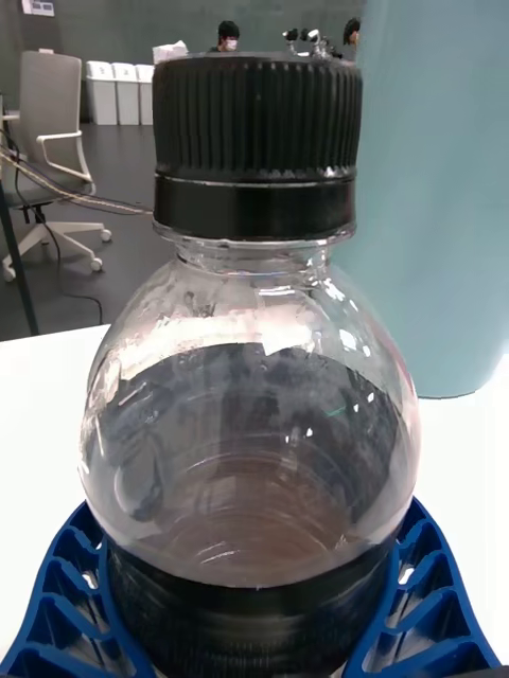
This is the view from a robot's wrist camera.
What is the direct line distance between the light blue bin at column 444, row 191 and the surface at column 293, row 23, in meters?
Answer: 7.543 m
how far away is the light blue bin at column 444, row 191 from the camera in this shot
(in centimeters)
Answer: 21.0 cm
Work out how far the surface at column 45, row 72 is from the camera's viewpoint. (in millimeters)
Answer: 1911 mm
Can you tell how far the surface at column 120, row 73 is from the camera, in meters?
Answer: 5.192 m
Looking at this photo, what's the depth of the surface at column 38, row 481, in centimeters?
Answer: 21.0 cm
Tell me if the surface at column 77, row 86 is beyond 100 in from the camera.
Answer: no
